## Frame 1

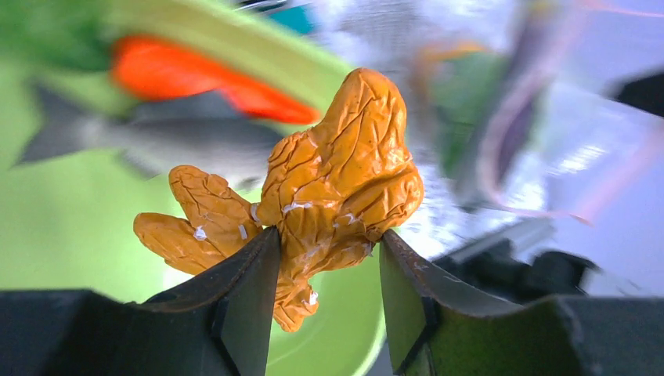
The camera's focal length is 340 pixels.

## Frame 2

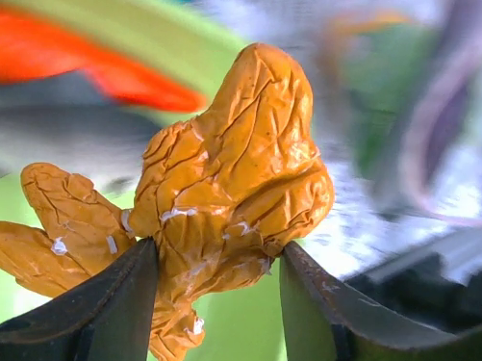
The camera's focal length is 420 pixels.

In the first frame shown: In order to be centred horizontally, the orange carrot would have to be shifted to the right.
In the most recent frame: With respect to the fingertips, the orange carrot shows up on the left side of the frame.
